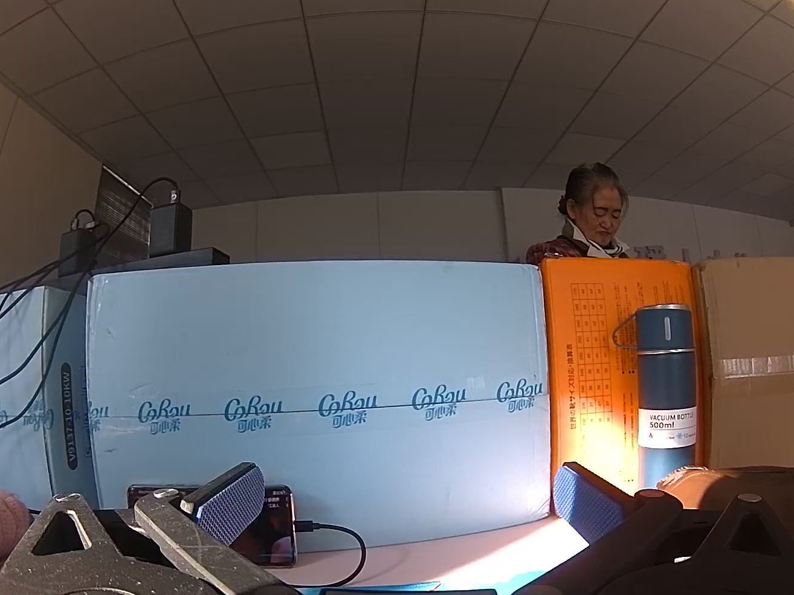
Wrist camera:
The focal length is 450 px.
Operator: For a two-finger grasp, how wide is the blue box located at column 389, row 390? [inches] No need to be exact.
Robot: 10 in
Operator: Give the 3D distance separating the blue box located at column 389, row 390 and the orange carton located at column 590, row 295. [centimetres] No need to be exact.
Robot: 24 cm
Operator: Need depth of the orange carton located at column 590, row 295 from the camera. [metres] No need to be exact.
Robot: 0.47 m
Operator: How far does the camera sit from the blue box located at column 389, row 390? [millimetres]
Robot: 419 mm
